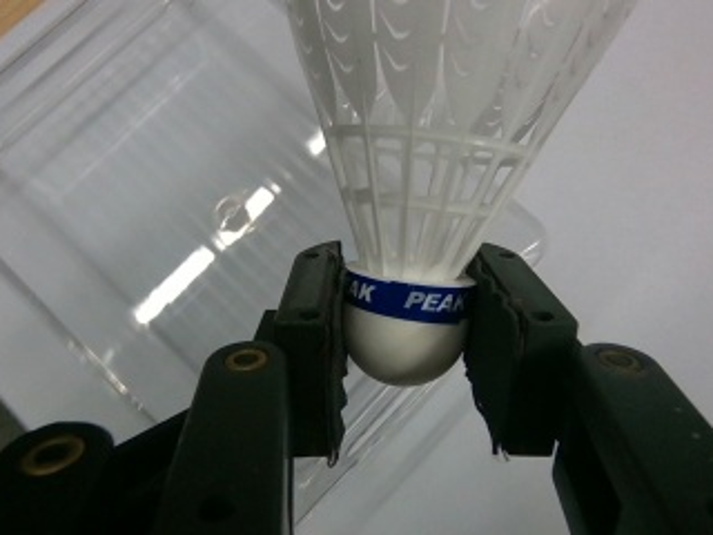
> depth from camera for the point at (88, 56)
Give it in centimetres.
Approximately 27.9 cm.
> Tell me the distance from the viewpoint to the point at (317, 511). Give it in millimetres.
Approximately 242 mm.
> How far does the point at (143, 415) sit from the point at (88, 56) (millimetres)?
Approximately 206 mm.
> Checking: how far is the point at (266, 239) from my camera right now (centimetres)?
Approximately 26.3 cm.
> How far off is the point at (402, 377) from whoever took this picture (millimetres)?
Approximately 91 mm.
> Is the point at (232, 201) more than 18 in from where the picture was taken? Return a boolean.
False
